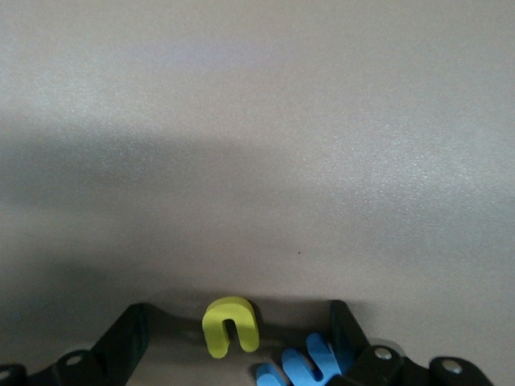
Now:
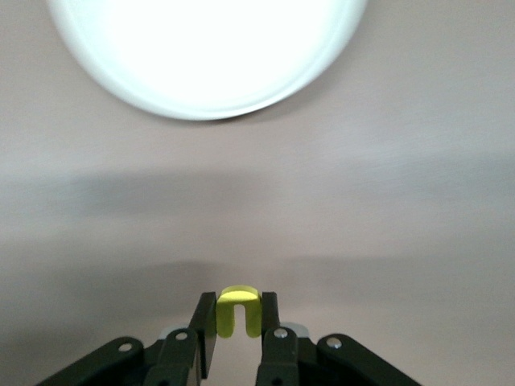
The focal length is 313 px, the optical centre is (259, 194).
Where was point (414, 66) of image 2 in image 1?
out of view
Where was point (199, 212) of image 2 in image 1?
[453, 89]
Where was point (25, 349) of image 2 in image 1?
[111, 253]
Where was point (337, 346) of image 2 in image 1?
on the gripper
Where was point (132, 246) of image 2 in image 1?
[328, 121]
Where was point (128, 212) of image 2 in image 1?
[335, 63]
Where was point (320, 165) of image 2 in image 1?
out of view
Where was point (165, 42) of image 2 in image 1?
out of view
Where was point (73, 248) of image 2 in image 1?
[229, 103]
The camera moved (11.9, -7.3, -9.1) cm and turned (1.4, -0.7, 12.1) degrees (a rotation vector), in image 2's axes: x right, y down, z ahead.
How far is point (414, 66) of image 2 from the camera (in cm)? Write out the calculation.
Match in image 1: out of view, so can't triangulate
Estimated depth ≈ 22.0 cm
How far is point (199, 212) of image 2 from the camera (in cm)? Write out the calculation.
Match in image 1: (453, 89)
Lens distortion: small
Corrected for the turn = (453, 89) rotated by (-1.4, 0.7, -12.1) degrees = (431, 58)
Parallax in x = 431 - 199 = 232 px
Pixels from centre = 431 - 259 = 172 px
Depth = (focal length × move right - pixels from centre × move ahead) / parallax = (313 × 11.9 - 172 × (-9.1)) / 232 = (3724.7 - (-1565.2)) / 232 = 5289.9 / 232 = 22.8 cm
